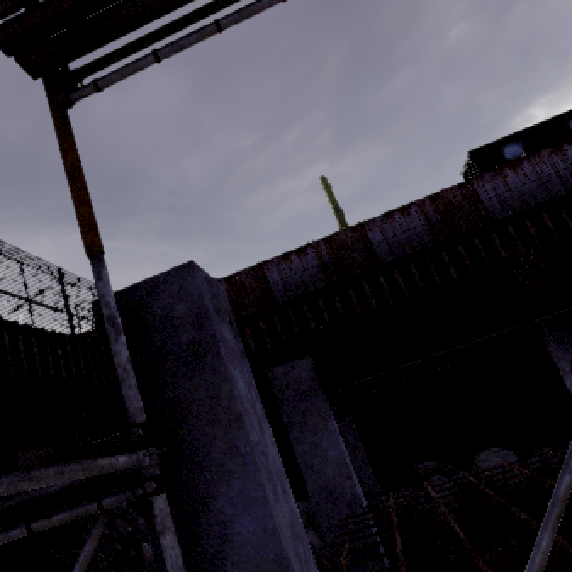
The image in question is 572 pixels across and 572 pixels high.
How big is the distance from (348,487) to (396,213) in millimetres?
14629

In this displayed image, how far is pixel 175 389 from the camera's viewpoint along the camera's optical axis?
2641mm

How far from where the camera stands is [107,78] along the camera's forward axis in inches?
107

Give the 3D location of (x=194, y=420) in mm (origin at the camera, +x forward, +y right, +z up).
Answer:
(2596, -463, -647)

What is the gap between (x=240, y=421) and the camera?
2564 mm

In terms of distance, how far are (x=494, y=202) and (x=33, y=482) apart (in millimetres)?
20411

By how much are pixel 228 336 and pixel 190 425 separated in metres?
0.54

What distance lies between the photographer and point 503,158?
83.4 ft

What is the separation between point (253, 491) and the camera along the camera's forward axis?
249 cm

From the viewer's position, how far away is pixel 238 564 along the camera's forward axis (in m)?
2.43

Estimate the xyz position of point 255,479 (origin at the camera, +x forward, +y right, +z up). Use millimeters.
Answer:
(2497, -162, -881)

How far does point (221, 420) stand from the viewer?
2577mm

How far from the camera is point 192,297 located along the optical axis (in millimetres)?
2733

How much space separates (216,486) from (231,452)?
0.17 m

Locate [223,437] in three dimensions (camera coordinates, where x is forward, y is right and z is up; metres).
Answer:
(2.56, -0.32, -0.71)

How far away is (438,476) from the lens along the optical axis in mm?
12603
